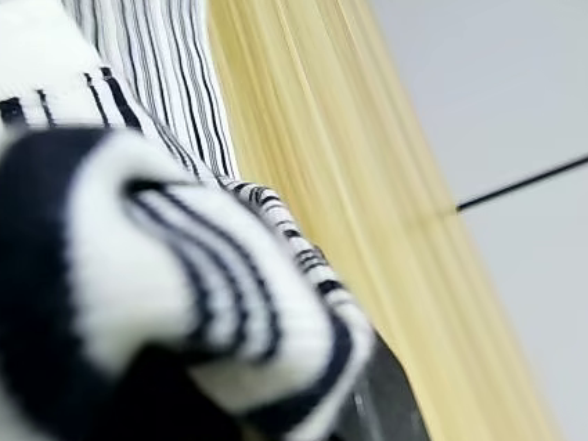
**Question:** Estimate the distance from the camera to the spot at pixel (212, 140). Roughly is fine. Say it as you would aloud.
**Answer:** twenty-three centimetres

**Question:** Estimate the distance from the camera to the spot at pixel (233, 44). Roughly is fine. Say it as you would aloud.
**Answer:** thirty centimetres

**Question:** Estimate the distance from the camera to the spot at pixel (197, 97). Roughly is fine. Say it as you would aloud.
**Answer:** twenty-four centimetres

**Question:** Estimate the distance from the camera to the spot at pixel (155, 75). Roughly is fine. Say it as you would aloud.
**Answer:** twenty-one centimetres

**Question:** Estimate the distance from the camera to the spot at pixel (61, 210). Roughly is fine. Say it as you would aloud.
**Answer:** five centimetres

